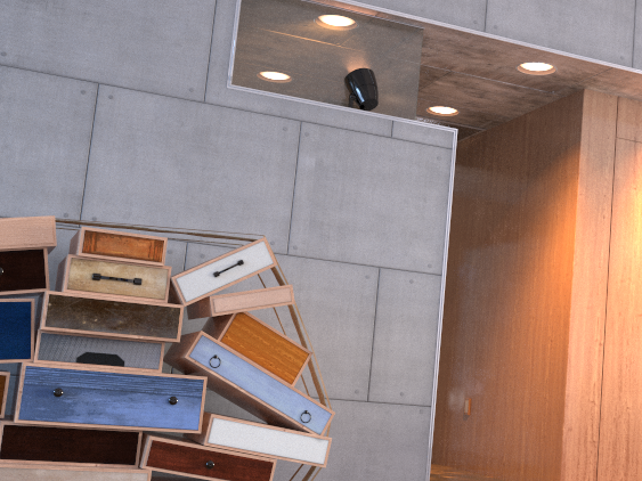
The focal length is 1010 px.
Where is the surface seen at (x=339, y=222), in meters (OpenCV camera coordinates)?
(0.10, -0.09, 5.23)

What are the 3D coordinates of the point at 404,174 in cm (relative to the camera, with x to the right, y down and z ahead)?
(44, -35, 537)

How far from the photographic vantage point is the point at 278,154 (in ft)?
16.9

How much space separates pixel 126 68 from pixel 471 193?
11.5 ft

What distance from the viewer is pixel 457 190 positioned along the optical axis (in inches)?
315

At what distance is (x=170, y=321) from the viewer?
413cm

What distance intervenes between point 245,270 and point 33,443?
1.05 metres

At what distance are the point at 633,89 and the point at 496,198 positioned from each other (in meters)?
1.43

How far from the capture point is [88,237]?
406 cm

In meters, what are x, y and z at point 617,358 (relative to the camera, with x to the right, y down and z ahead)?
(1.87, 0.75, 6.24)

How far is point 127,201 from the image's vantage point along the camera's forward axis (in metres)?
4.90

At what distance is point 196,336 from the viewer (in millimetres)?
4218

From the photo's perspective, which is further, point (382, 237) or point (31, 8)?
point (382, 237)

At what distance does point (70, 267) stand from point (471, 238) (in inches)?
164

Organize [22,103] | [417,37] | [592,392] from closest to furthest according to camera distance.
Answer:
[22,103]
[417,37]
[592,392]

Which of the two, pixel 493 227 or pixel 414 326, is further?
pixel 493 227

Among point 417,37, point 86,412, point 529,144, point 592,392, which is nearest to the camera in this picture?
point 86,412

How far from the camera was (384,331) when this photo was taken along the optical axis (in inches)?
207

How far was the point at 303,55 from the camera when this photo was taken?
5.37m

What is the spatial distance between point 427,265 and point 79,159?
6.01 feet

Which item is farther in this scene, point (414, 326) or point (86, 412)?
point (414, 326)

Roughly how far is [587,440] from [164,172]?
3076 mm

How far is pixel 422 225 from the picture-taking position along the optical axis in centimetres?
537
